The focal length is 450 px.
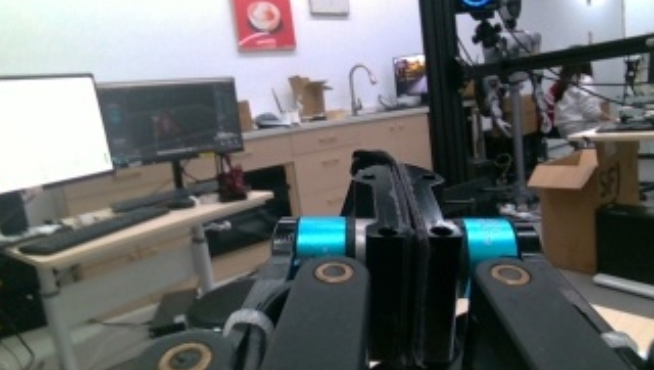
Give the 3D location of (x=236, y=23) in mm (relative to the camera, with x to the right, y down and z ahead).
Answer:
(-664, -1187, 3295)

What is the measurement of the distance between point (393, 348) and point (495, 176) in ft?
12.267

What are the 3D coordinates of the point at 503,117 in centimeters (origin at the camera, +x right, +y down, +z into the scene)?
(144.5, -55.1, 354.3)

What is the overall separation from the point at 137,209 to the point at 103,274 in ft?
1.045

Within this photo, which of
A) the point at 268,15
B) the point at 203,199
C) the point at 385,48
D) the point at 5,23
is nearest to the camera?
the point at 203,199

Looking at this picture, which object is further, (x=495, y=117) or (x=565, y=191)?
(x=495, y=117)

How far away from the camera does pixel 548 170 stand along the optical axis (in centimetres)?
208.2

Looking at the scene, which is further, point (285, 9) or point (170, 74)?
point (285, 9)

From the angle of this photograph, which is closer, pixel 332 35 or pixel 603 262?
pixel 603 262

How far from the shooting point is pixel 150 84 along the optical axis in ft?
5.800

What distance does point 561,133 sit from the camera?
3388mm

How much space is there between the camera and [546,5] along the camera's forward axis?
4.929 metres

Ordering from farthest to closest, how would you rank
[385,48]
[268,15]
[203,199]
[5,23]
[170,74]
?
[385,48]
[268,15]
[170,74]
[5,23]
[203,199]

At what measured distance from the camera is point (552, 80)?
339.2 cm

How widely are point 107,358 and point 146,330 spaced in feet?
0.790

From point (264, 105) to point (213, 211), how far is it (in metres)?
2.018

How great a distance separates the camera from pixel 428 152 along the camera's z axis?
363.9 cm

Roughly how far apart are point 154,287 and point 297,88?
2.009 metres

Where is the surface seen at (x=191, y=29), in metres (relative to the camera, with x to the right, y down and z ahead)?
(-0.934, -1.073, 3.110)

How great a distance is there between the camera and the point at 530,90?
353.6 centimetres

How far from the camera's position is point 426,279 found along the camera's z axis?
0.084 m

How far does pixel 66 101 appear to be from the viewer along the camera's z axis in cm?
155.0

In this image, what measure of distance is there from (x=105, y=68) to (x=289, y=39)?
1.354 metres
